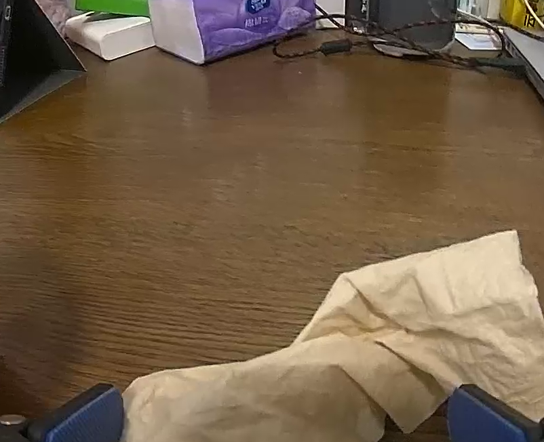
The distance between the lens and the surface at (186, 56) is 47cm.
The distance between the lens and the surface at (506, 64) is 40cm.
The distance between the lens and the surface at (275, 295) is 22cm.
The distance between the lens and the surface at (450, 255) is 13cm.
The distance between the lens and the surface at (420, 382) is 13cm.
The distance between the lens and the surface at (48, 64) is 49cm.
